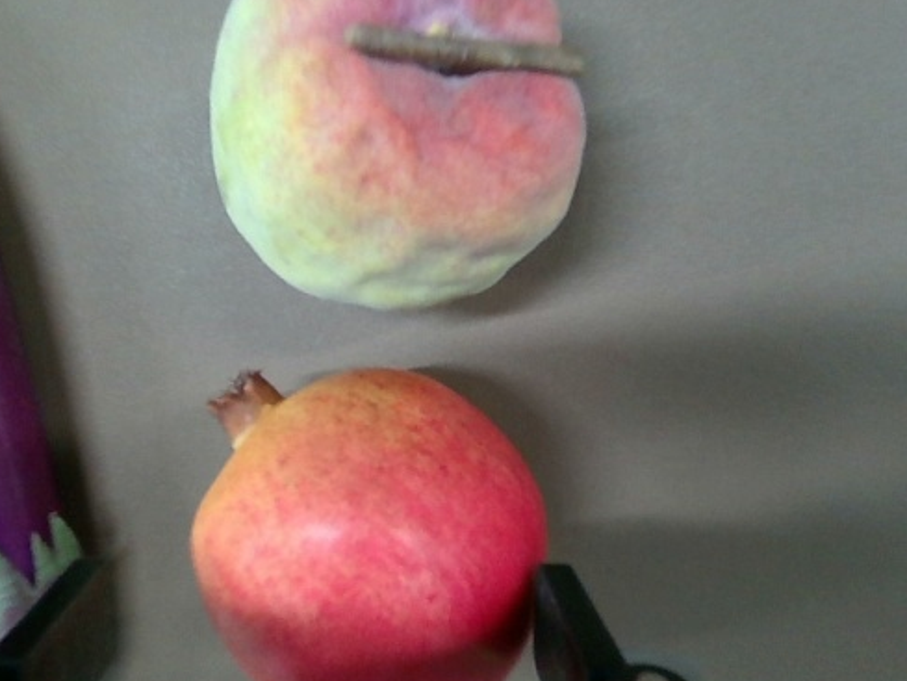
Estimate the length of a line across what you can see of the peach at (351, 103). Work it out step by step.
Physical size ≈ 7.1 cm
Opposite edges: (210, 103), (581, 103)
Apparent size = 581 − 210 = 371 px
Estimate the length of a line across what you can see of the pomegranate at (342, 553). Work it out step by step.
Physical size ≈ 7.2 cm
Opposite edges: (193, 553), (544, 553)
Apparent size = 544 − 193 = 351 px
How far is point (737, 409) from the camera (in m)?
0.178
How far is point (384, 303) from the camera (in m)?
0.149
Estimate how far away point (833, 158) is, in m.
0.169
